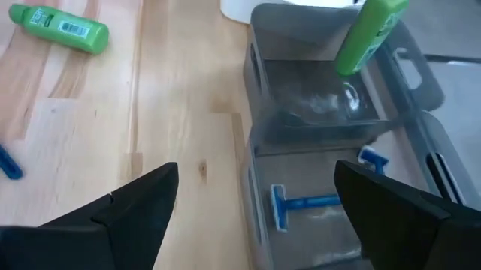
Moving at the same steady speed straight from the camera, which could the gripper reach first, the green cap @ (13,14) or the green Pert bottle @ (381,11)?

The green Pert bottle

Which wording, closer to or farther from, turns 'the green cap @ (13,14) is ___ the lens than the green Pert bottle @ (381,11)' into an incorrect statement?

Closer to

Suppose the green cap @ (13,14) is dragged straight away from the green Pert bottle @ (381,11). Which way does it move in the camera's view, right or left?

Left

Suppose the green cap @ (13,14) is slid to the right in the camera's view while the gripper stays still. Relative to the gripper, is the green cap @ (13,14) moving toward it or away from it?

Toward it

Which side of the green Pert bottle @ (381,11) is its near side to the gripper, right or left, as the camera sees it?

Left

